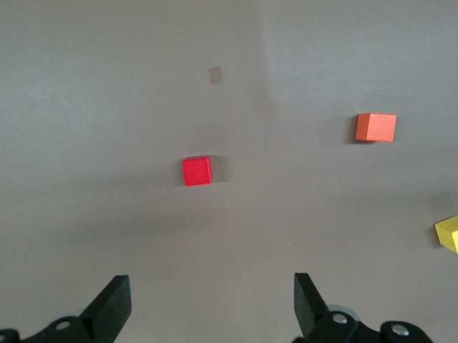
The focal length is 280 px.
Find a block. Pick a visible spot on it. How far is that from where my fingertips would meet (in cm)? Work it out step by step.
Where the fingertips would meet: at (213, 279), depth ≈ 16.4 cm
Block: at (376, 126), depth ≈ 49.6 cm
Ahead = object depth - fingertip depth = 49.6 - 16.4 = 33.2 cm
Right of the fingertips ≈ 27.1 cm
Down from the fingertips ≈ -14.9 cm
Straight-line distance = √(ahead² + right² + down²) = √(33.2² + 27.1² + (-14.9)²) = 45.4 cm
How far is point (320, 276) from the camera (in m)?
0.601
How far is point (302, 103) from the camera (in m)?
0.533
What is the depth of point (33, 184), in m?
0.564
